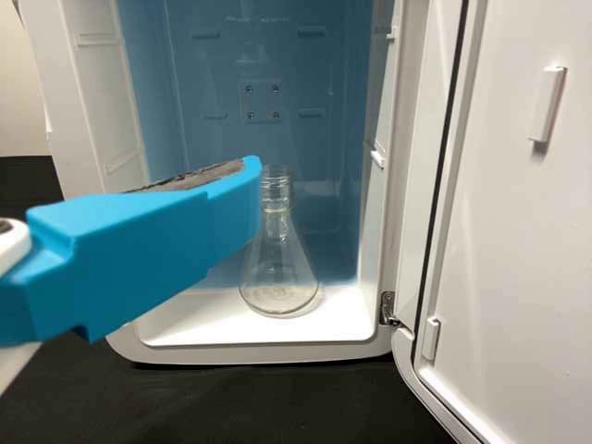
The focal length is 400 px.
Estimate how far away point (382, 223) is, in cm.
31.9
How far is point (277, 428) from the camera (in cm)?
32.2
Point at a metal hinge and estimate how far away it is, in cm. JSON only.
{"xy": [387, 298], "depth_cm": 34.9}
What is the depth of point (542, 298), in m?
0.221
